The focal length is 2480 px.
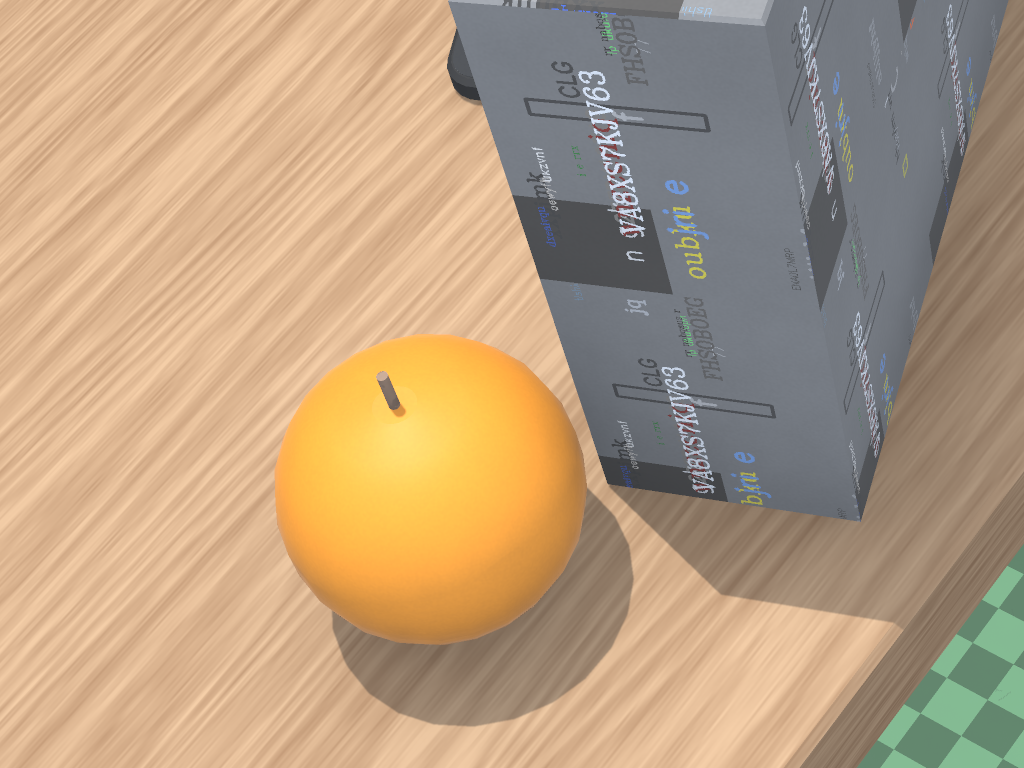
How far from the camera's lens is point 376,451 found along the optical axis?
0.51 metres

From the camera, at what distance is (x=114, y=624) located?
578 mm

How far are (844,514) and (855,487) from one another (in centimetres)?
1.1

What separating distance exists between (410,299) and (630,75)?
0.583ft

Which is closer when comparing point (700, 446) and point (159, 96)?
point (700, 446)

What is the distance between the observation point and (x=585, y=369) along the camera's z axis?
534 mm

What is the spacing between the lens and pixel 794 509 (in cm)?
55.3

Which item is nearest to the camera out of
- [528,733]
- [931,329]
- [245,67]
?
[528,733]

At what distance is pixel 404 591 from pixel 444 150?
6.60 inches

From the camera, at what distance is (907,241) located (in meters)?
0.56

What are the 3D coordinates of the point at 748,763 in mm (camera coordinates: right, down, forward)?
(50, 80, 520)

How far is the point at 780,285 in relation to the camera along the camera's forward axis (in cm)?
48.7

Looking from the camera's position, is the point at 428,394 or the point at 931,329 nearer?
the point at 428,394

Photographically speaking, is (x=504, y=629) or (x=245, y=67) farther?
(x=245, y=67)

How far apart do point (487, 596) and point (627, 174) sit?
9.9cm

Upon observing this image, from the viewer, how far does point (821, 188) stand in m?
0.48

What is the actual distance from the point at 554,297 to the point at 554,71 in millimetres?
71

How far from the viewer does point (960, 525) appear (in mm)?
544

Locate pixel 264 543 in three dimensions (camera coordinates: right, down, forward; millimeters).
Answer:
(-58, 37, 582)

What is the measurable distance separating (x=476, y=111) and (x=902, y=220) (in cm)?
14.5

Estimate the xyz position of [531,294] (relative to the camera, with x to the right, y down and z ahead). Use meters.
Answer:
(0.005, -0.022, 0.610)

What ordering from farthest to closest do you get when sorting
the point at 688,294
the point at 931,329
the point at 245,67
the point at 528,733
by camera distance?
the point at 245,67 > the point at 931,329 > the point at 528,733 > the point at 688,294

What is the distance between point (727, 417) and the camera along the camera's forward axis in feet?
1.74
